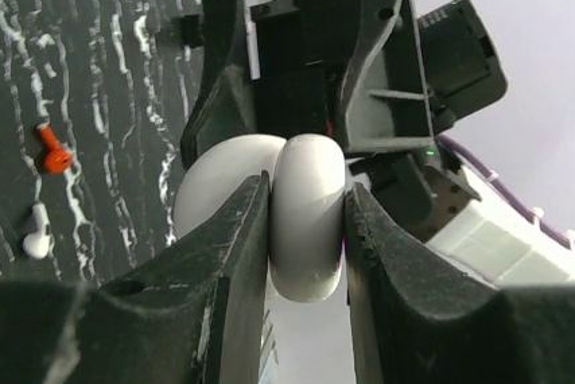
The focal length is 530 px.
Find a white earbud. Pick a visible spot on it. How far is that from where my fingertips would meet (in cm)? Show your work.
Where the fingertips would meet: pixel (305, 190), depth ≈ 14.9 cm
White earbud: pixel (39, 241), depth ≈ 30.9 cm
Forward = object depth - fingertip depth = 30.9 - 14.9 = 16.0 cm
Right of the fingertips ≈ -15.9 cm
Down from the fingertips ≈ 5.1 cm
Straight-line distance = √(forward² + right² + down²) = √(16.0² + (-15.9)² + 5.1²) = 23.1 cm
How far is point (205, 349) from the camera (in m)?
0.063
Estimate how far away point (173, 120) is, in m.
0.564
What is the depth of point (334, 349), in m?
0.841
